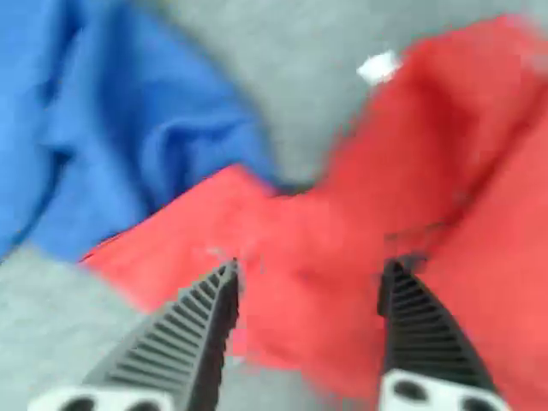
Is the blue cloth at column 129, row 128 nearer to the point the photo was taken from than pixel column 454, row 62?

yes

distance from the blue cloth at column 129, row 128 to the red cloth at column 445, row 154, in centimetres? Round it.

Best guess: 19 cm.

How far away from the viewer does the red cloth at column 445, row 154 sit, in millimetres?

It's about 243 mm away.

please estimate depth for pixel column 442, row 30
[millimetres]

Maybe 244 mm.

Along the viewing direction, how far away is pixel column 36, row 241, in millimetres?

The depth is 234 mm.

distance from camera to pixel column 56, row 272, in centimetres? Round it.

24 cm.

